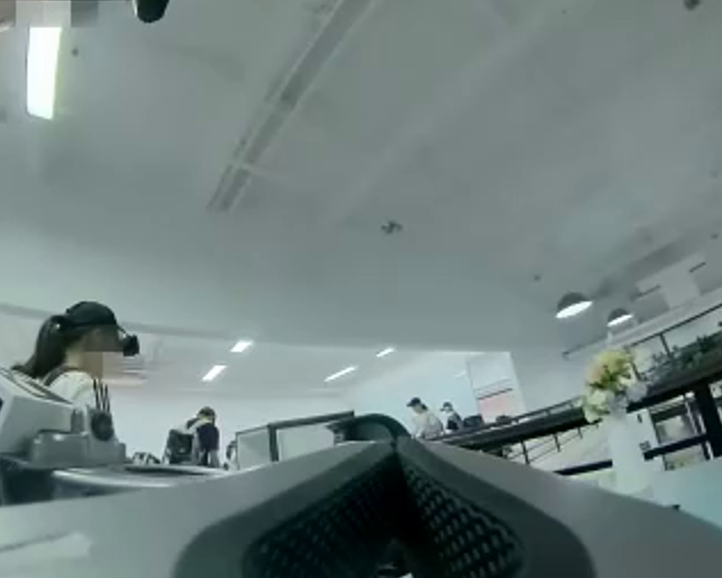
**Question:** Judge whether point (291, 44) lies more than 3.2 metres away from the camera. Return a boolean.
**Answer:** False

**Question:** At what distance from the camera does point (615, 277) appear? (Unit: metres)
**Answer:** 5.37

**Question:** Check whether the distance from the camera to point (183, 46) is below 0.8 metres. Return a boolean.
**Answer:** False

